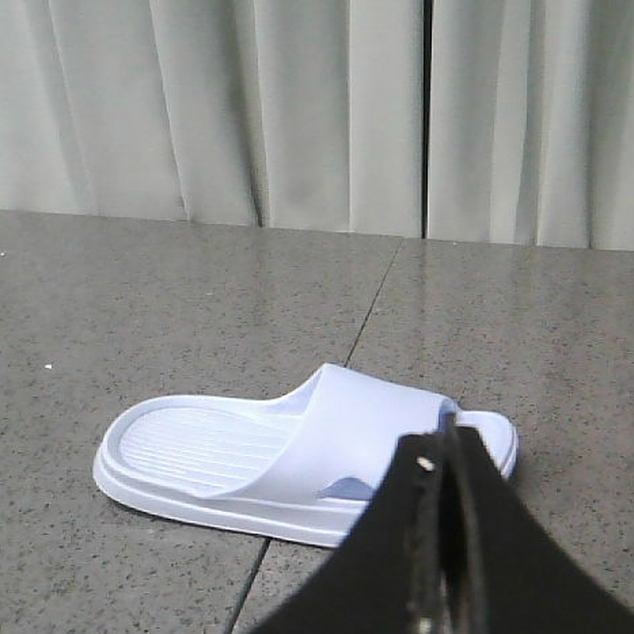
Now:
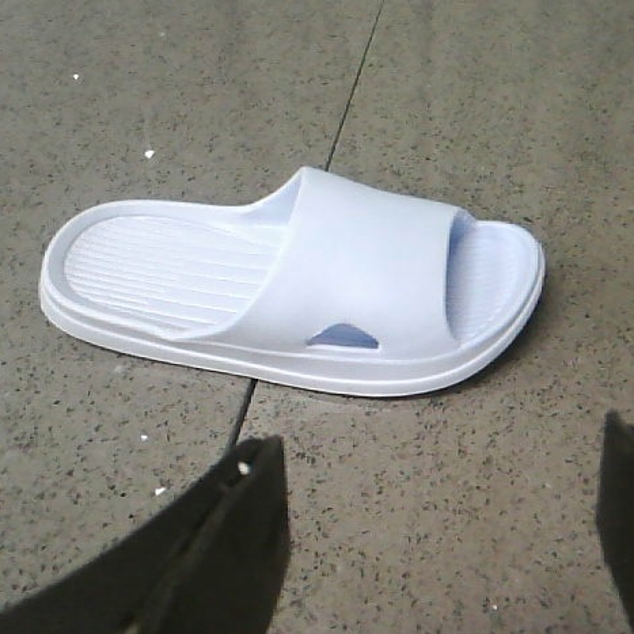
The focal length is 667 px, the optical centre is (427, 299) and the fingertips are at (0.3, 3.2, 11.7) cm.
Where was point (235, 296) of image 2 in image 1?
[258, 465]
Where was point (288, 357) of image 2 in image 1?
[301, 510]
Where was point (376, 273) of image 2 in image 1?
[380, 436]
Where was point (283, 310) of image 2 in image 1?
[301, 463]
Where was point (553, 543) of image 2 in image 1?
out of view
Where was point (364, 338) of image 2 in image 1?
[367, 492]
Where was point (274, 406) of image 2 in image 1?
[285, 560]
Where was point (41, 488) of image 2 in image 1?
[73, 625]
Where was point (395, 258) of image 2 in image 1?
[395, 426]
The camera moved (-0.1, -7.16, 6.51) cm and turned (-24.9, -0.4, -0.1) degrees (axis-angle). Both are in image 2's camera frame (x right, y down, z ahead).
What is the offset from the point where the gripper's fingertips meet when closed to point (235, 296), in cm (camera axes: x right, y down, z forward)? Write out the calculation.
In image 1: (258, 465)
Lens distortion: small
Without the rotation = (258, 465) rotated by (24.9, 0.4, 0.1) degrees = (265, 170)
Disparity in y = 170 − 296 = -126 px
Pixels from centre = 170 − 299 = -129 px
Depth = (focal length × move down − pixels from centre × move ahead) ÷ disparity = (667 × (-7.16) − (-129) × 6.51) ÷ (-126) = (-4775.72 − (-839.79)) ÷ (-126) = -3935.93 ÷ (-126) = 31.2 cm
Right of the camera = (x − centre x) × depth ÷ focal length = (235 − 427) × 31.2 ÷ 667 = -9.0 cm
Down from the camera = (y − centre y) × depth ÷ focal length = (296 − 299) × 31.2 ÷ 667 = -0.1 cm
From the fingertips = (right, down, depth) − fingertips = (-9.0, -0.1, 31.2) − (0.3, 3.2, 11.7) = (-9.3, -3.3, 19.5) cm
Between the fingers? no
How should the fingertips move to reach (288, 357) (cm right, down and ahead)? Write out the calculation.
In image 1: (301, 510)
Lens distortion: small
Without the rotation = (301, 510) rotated by (24.9, 0.4, 0.1) degrees = (311, 213)
Disparity in y = 213 − 357 = -144 px
Pixels from centre = 213 − 299 = -86 px
Depth = (focal length × move down − pixels from centre × move ahead) ÷ disparity = (667 × (-7.16) − (-86) × 6.51) ÷ (-144) = (-4775.72 − (-559.86)) ÷ (-144) = -4215.86 ÷ (-144) = 29.3 cm
Right of the camera = (x − centre x) × depth ÷ focal length = (288 − 427) × 29.3 ÷ 667 = -6.1 cm
Down from the camera = (y − centre y) × depth ÷ focal length = (357 − 299) × 29.3 ÷ 667 = 2.5 cm
From the fingertips = (right, down, depth) − fingertips = (-6.1, 2.5, 29.3) − (0.3, 3.2, 11.7) = (-6.4, -0.7, 17.6) cm
Between the fingers? no
